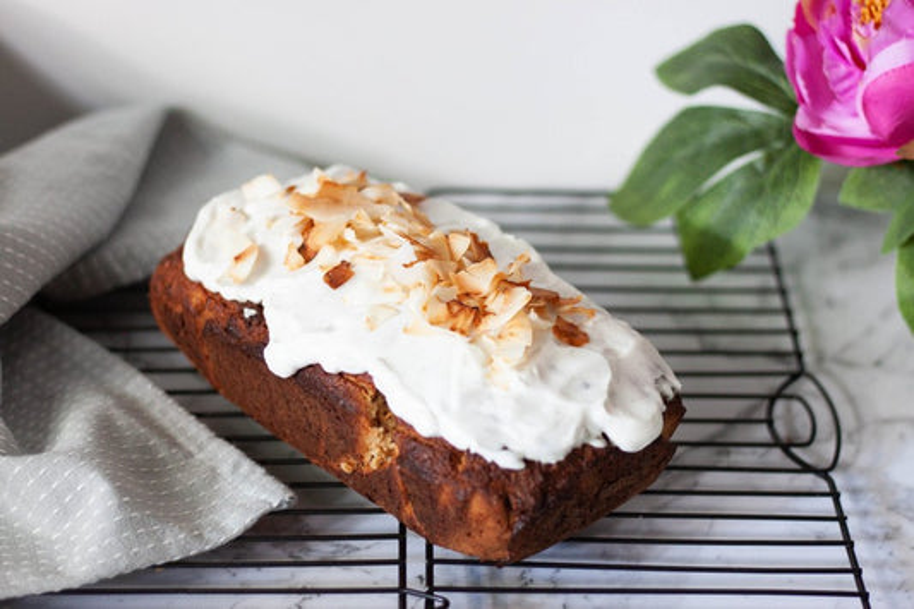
Question: Any idea how wide the loaf cake is?
A: 4.6 inches B: 9.9 inches
Answer: A

Question: What's the depth of the green leaf at <691, 158> in this frame?
A: 30.0 inches B: 43.9 inches C: 64.1 inches
Answer: A

Question: Please, the length of the white frosting?
A: 11.5 inches B: 5.3 inches C: 3.6 inches D: 7.8 inches
Answer: D

